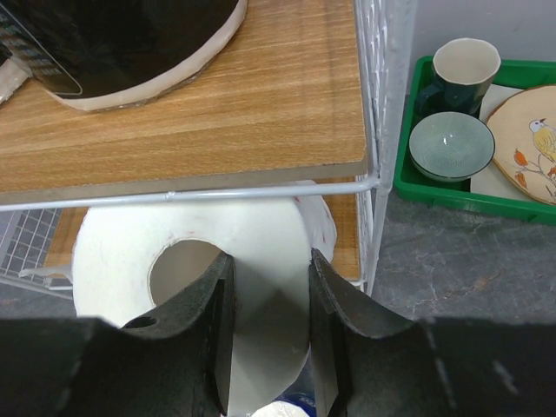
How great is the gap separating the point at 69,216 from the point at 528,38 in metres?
0.687

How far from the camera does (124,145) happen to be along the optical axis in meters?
0.123

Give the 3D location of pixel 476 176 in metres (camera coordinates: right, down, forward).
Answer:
(0.289, -0.047, 0.487)

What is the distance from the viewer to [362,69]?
0.116 m

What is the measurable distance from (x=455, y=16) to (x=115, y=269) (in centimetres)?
58.2

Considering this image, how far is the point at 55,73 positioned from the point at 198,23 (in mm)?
51

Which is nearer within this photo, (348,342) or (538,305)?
(348,342)

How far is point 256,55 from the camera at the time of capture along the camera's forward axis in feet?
0.418

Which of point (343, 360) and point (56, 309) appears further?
point (56, 309)

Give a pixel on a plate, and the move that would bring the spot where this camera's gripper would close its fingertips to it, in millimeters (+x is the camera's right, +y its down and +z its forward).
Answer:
(530, 143), offset (372, -116, 340)

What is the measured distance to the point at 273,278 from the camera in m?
0.126

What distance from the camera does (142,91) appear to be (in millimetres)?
122

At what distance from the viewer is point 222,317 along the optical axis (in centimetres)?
10.0

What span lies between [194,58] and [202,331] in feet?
0.313

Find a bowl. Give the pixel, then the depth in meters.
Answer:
(450, 146), 0.496 meters

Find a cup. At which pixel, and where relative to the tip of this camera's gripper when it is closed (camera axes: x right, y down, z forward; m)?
(465, 65), offset (0.269, -0.224, 0.326)

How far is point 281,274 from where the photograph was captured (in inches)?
4.94

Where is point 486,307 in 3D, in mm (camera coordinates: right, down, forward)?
(274, 128, 440)

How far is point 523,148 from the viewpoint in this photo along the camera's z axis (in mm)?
489
